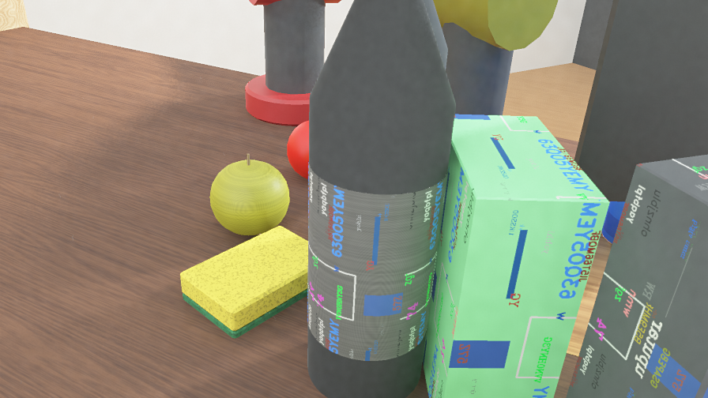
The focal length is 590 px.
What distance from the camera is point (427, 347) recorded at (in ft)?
1.250

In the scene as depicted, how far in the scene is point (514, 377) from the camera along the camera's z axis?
31.9 cm

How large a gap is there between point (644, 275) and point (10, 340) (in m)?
0.393

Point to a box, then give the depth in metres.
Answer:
(508,260), 0.282 metres

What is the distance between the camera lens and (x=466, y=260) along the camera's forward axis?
11.06 inches

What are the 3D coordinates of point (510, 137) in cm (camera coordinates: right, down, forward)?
(8.8, -3.4, 32.9)

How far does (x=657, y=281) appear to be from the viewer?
0.258m

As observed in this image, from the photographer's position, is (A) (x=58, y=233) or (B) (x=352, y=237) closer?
(B) (x=352, y=237)

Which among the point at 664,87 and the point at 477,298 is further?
the point at 664,87

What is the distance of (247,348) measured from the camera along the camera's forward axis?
40.2cm

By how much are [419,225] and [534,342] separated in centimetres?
8.6

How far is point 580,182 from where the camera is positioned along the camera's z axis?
283 millimetres

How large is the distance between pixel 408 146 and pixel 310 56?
1.657 ft

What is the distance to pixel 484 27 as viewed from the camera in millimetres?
532

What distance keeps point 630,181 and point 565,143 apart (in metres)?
0.356

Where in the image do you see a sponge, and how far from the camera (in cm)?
(250, 281), 42.7 cm

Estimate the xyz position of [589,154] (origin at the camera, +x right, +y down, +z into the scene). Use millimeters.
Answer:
(161, -30, 400)

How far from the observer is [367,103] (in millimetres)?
272

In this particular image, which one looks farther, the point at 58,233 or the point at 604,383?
the point at 58,233
